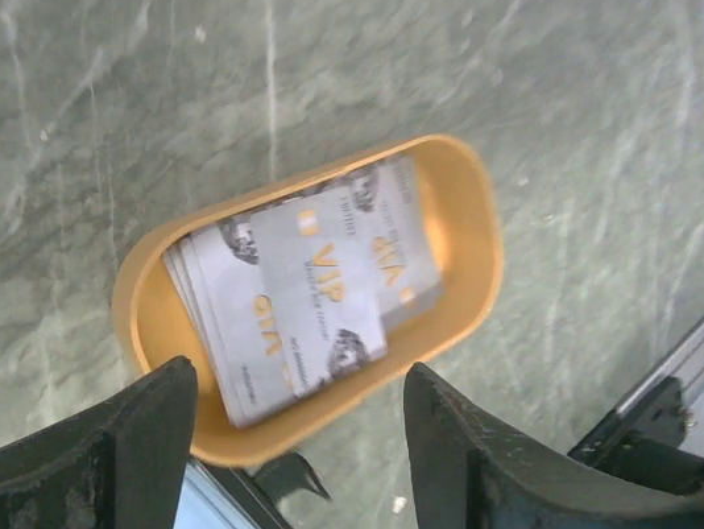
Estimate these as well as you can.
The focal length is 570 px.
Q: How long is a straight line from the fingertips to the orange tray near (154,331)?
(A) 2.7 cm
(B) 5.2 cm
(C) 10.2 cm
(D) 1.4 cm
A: (C)
